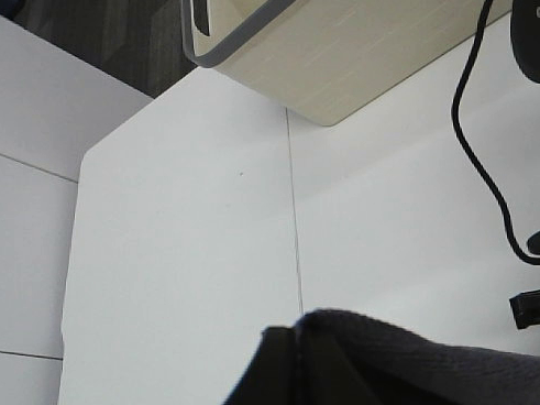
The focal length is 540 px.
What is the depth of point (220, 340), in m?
0.738
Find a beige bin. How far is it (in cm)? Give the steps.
Position in the image: (363, 48)
Endpoints: (186, 54), (442, 54)
Size in pixels = 442 - 186 = 256 px
Real size ≈ 28.8 cm
Distance from the camera = focal length · real size / size in pixels = 540 · 28.8 / 256 = 60.8 cm
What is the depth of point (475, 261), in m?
0.524
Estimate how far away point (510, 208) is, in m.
0.517
